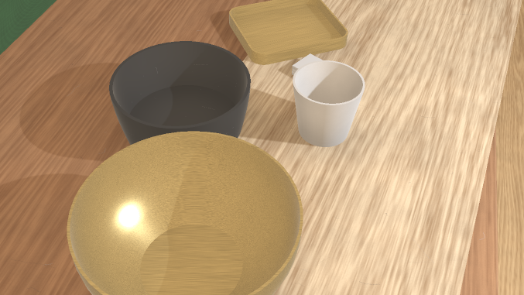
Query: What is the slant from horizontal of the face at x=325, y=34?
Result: 0°
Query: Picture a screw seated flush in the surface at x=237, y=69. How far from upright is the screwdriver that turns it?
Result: 85°
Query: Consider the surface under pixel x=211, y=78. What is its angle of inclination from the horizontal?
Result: 79°
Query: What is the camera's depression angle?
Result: 44°
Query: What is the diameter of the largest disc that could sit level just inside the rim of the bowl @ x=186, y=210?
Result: 15.2 centimeters
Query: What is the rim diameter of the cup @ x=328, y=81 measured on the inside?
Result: 5.9 centimeters
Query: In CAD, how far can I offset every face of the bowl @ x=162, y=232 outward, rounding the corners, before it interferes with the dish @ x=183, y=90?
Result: 2.3 centimeters
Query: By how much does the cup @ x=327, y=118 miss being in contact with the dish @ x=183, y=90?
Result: 3.7 centimeters
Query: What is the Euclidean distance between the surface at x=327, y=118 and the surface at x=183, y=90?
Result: 15.8 centimeters
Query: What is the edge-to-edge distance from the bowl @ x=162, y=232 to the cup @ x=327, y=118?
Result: 8.0 centimeters
